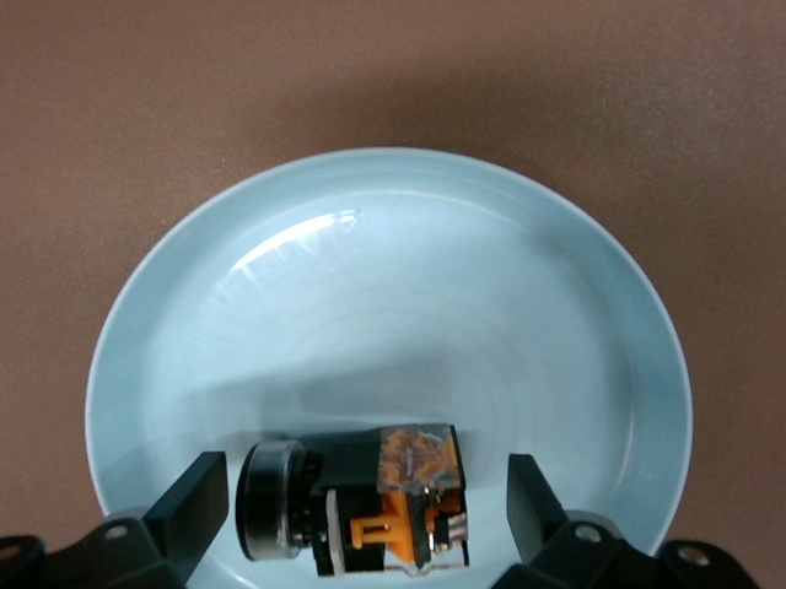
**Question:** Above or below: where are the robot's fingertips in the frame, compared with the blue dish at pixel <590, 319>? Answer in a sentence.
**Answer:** The robot's fingertips appear below the blue dish at pixel <590, 319> in the frame.

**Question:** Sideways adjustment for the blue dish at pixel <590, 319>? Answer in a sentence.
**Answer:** The side offset from the fingertips to the blue dish at pixel <590, 319> works out to 71 mm right.

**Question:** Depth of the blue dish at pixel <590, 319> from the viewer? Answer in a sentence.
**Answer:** From where the picture was taken, the blue dish at pixel <590, 319> is about 149 mm away.

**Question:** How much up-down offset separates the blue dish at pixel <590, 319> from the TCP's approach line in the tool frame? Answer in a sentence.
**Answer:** For the arm to point straight at the blue dish at pixel <590, 319>, its up/down shift in the gripper's own frame is 57 mm up.

